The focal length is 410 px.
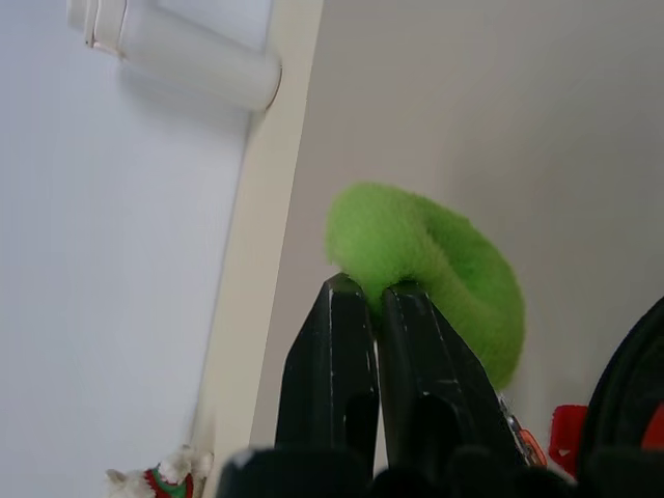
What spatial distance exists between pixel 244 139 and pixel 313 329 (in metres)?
0.679

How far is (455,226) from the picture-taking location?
116mm

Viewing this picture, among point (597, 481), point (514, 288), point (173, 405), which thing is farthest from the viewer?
point (173, 405)

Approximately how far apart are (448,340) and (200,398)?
65.4 cm

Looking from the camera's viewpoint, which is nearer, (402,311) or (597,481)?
(597,481)

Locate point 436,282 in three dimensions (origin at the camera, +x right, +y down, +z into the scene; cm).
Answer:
(2.3, 0.7, 9.2)

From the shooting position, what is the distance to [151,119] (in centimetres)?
63.5

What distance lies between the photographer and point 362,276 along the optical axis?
0.086 metres

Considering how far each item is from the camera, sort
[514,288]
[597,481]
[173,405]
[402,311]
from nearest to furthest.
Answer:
[597,481] → [402,311] → [514,288] → [173,405]

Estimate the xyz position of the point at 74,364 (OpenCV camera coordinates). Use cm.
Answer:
(-37.8, 16.7, 59.1)

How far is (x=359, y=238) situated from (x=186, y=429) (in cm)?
67.3

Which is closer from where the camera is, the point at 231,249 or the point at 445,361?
the point at 445,361

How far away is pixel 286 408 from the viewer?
6.1cm

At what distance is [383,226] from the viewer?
92 millimetres

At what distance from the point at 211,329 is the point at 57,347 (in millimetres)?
217

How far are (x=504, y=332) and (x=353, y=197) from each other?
0.052 metres

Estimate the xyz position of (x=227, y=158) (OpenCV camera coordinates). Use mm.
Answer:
(-177, -157, 690)

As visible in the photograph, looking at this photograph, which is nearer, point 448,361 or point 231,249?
point 448,361

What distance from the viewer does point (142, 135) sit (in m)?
0.630

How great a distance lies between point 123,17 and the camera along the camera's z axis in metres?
0.437

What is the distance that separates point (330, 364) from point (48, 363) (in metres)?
0.671

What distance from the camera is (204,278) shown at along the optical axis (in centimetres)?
67.5

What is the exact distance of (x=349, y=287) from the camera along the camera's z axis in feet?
0.264
